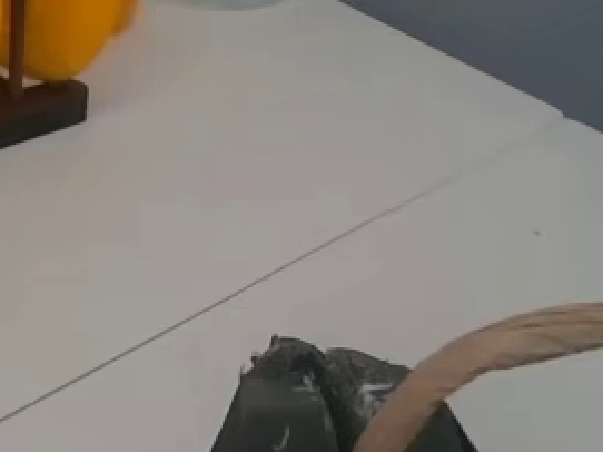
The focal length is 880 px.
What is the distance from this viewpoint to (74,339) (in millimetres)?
360

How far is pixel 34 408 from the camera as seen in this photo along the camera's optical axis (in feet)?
1.06

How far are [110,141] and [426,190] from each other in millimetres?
190

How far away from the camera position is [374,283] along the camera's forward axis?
0.44 m

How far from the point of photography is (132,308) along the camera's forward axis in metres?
0.39

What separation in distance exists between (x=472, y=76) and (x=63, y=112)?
14.20 inches

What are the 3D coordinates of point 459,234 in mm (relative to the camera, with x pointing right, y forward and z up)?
(88, 500, -6)

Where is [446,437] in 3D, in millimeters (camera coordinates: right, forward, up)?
(12, 73, -18)

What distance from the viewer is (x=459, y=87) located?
0.71 m

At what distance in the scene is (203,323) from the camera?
38.7 cm

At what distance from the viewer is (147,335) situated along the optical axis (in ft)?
1.22

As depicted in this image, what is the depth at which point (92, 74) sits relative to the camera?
1.888 feet

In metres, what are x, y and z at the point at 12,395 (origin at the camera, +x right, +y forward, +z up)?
(-0.110, 0.325, -0.065)

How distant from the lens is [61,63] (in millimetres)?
477

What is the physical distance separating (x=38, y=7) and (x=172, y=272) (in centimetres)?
15.5

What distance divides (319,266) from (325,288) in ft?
0.06

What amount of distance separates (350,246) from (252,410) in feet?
1.29
